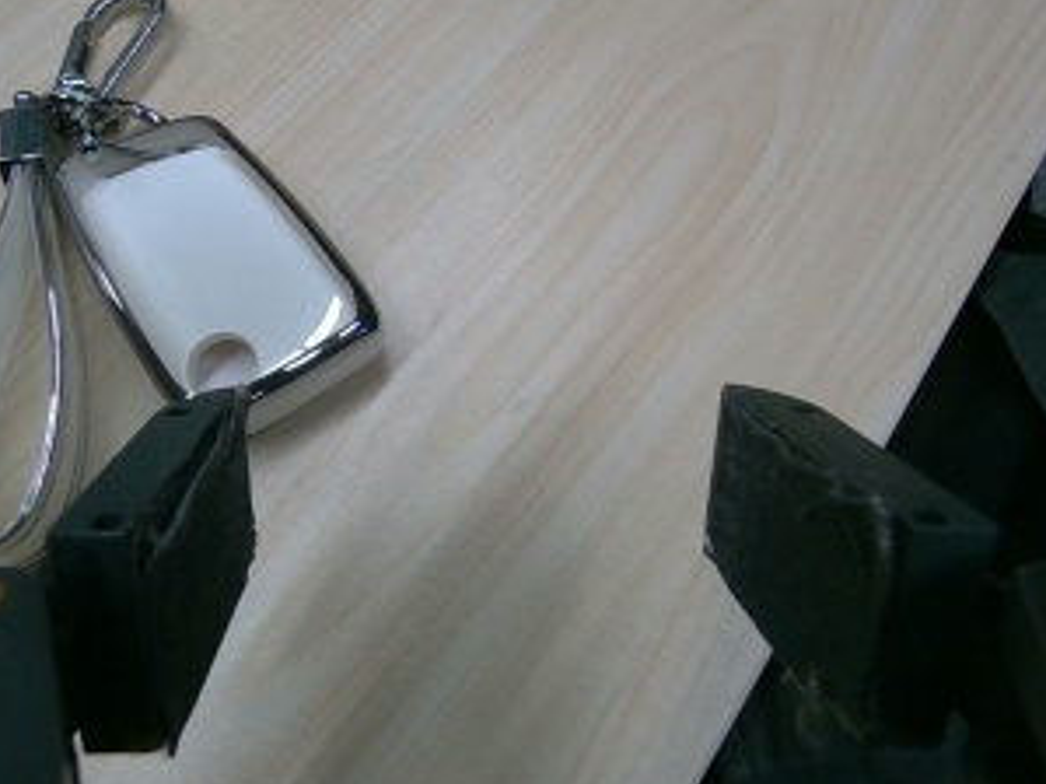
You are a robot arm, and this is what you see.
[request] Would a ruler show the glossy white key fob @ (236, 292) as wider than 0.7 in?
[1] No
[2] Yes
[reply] 2
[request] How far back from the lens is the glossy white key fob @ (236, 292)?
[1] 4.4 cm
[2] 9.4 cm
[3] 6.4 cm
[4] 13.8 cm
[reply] 4
